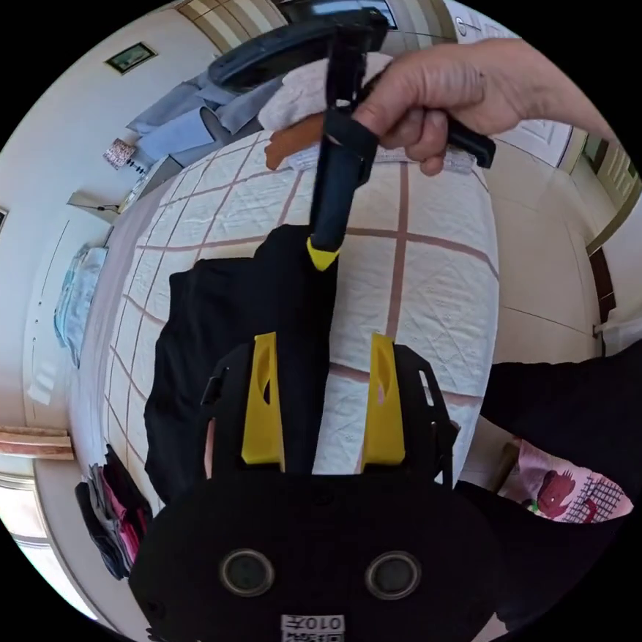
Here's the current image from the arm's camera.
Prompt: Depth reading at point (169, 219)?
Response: 0.375 m

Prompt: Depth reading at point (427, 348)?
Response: 0.157 m

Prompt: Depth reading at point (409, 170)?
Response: 0.200 m

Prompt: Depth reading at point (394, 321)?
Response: 0.169 m

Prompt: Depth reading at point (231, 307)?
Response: 0.218 m

